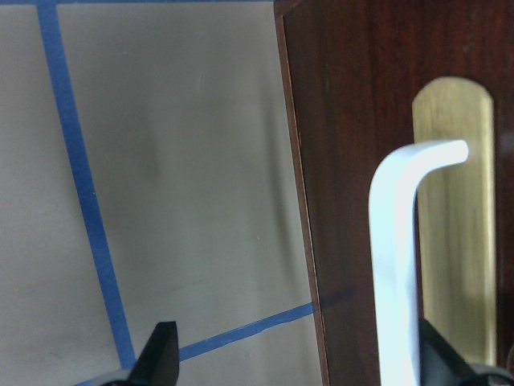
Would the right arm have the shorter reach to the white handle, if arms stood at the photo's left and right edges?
yes
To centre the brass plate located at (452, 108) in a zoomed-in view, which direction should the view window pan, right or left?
right
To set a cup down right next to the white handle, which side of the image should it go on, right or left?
right
